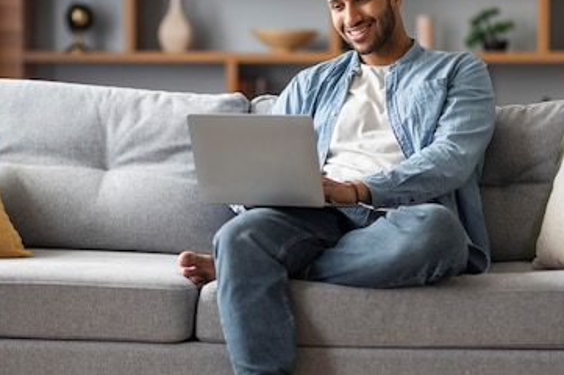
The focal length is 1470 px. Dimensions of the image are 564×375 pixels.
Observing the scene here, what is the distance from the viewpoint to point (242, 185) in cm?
292

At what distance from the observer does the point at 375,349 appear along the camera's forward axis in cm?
289

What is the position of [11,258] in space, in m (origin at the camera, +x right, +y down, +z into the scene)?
(-0.61, 0.16, 3.28)

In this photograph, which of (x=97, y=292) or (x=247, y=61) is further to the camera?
(x=247, y=61)

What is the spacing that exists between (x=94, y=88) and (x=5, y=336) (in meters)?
0.94

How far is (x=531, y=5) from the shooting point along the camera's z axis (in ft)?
21.1

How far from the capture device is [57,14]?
662 cm

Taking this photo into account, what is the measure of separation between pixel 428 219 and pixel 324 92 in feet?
1.93

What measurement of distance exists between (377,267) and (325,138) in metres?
0.53

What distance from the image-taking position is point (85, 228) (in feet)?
11.6

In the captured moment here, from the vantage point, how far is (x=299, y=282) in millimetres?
2947

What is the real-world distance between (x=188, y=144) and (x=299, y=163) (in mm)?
814

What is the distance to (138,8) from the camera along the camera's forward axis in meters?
6.59

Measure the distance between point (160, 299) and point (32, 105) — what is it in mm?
942

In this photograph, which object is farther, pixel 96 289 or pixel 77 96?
pixel 77 96

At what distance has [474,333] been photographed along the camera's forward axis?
287 centimetres

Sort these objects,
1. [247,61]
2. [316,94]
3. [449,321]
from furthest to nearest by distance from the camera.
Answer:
1. [247,61]
2. [316,94]
3. [449,321]

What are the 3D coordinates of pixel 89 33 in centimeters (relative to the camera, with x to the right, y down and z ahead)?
(-86, -69, 661)

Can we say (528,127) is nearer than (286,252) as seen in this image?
No

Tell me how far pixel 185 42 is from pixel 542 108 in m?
3.12

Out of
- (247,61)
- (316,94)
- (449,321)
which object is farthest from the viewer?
(247,61)

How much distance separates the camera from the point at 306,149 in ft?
9.22

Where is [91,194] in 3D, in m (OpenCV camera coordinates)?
(-0.46, 0.02, 3.56)
